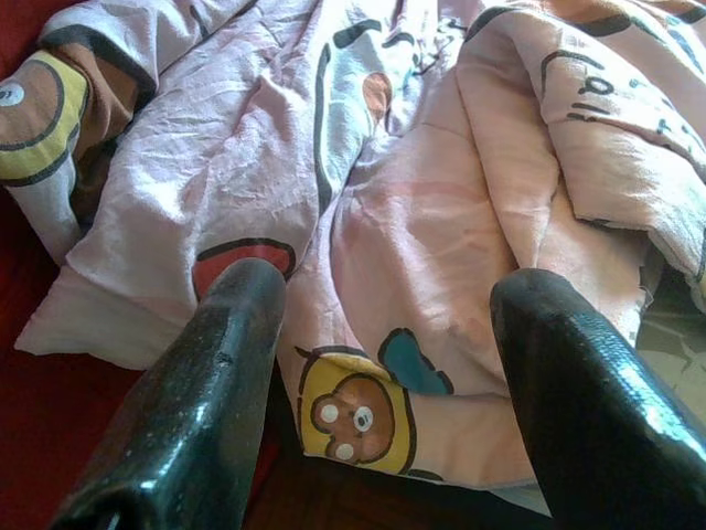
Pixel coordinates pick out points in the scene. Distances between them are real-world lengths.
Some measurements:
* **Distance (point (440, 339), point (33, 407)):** 233 mm
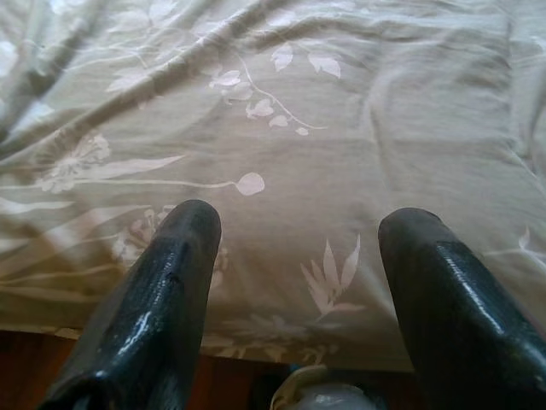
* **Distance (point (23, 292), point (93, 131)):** 137 mm
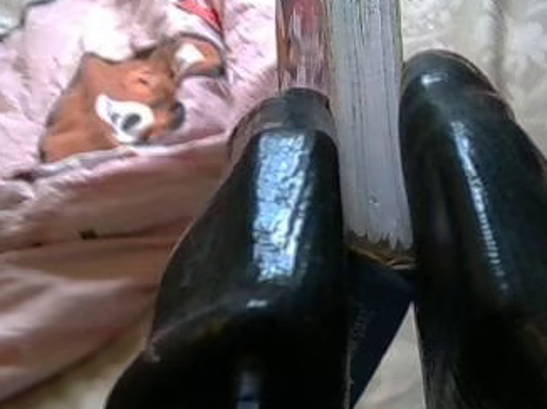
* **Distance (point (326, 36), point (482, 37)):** 528 mm
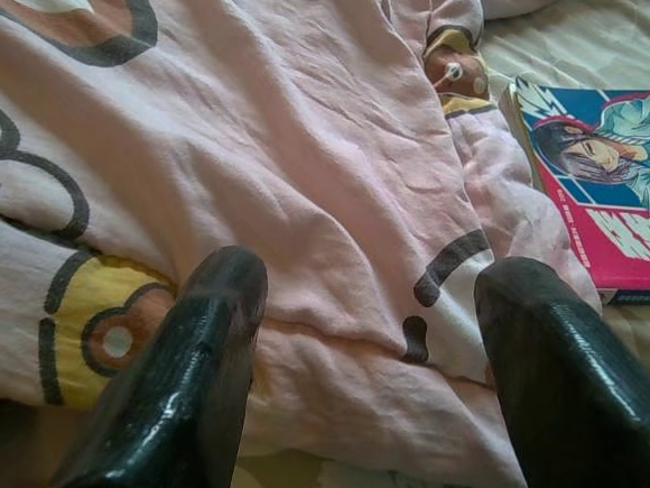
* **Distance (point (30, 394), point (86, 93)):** 102 mm
